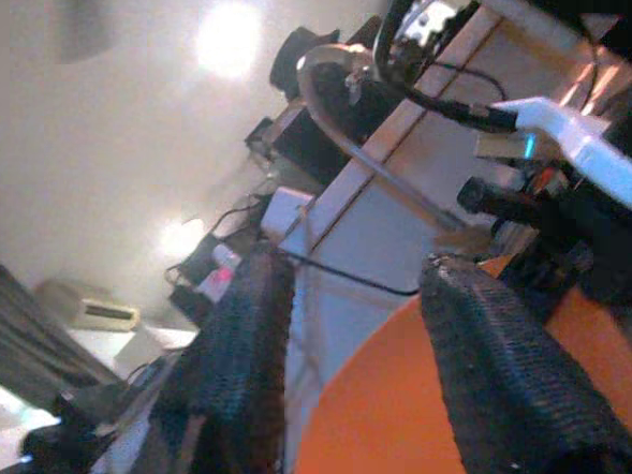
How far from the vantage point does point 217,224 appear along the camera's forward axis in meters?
0.668

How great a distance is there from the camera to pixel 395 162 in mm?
612

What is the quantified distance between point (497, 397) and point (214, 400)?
0.040 meters

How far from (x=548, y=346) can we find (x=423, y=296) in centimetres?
3.2

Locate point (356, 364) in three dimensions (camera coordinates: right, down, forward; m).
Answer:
(0.030, 0.093, 0.316)

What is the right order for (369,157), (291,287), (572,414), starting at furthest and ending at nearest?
(369,157)
(291,287)
(572,414)

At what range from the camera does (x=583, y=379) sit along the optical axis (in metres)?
0.060

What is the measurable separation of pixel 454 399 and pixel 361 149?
0.549 meters

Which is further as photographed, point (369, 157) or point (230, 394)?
point (369, 157)

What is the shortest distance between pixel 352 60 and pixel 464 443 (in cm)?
41.6

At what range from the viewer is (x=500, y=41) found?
23.71 inches

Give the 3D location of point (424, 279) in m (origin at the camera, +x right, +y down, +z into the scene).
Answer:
(0.024, 0.009, 0.094)

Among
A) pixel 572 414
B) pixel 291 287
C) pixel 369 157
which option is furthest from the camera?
pixel 369 157

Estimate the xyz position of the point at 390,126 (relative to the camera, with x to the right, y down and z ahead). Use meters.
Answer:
(0.106, -0.158, 0.620)

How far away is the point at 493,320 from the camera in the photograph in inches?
2.75

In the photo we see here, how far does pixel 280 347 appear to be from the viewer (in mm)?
73

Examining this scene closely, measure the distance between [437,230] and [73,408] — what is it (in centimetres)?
53.5

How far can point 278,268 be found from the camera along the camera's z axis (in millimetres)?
87

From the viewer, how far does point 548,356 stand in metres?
0.062

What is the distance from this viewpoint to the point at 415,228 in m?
0.614

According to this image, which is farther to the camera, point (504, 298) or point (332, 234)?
point (332, 234)

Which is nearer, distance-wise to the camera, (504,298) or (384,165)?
(504,298)
